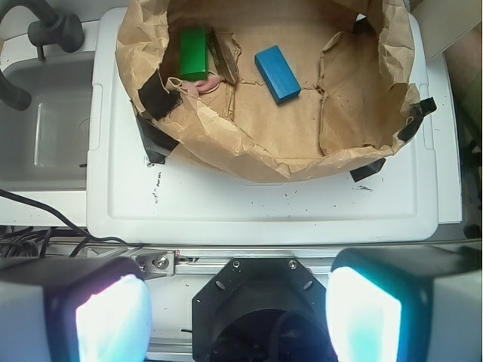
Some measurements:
To bring the green block at (193,68) into the middle of the view after focusing on the blue block at (281,81), should I tell the operator to pan left or right?
Answer:
left
When shrinking the frame from the left edge only, which survives the crop longest, the blue block at (281,81) or the green block at (193,68)?
Answer:
the blue block
